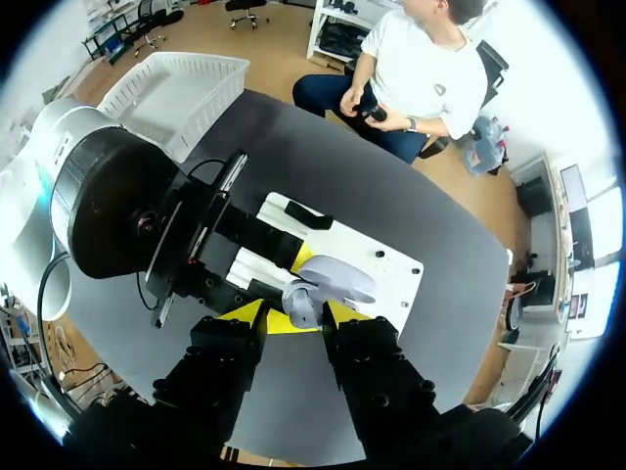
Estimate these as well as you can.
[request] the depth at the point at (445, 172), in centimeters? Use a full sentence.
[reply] The point at (445, 172) sits 134.1cm from the camera.
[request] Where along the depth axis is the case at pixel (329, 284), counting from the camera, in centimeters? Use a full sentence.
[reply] The estimated depth of the case at pixel (329, 284) from the camera is 10.8cm.
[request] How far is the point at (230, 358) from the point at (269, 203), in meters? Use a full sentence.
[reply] The distance from the point at (230, 358) to the point at (269, 203) is 0.266m.
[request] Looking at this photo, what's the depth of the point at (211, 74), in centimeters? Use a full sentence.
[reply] The point at (211, 74) sits 34.6cm from the camera.
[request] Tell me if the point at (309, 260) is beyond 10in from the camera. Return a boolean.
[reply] false
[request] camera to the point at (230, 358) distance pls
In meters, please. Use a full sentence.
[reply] The z-distance from the camera to the point at (230, 358) is 0.062m.
